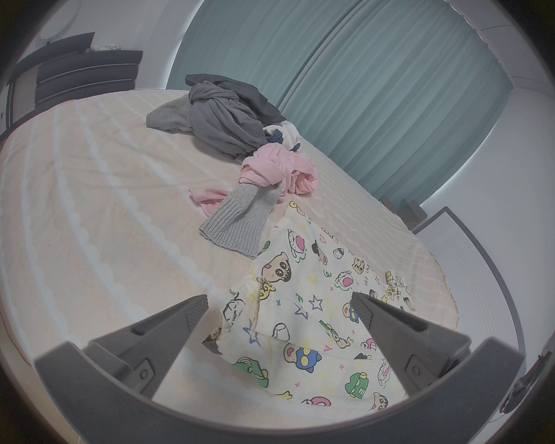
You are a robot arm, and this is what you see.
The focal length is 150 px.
checking depth order, the spot at 373,272 or the spot at 412,157 nearer the camera? Tell me briefly.
The closer one is the spot at 373,272.

Distance between the spot at 279,153 and the spot at 319,302 please
Roughly is fine. Tell me briefly.
30 cm or so.

What's the 3D distance the spot at 412,157 to the spot at 373,272? Roughly is fine. Tell me briefly.
They're about 144 cm apart.

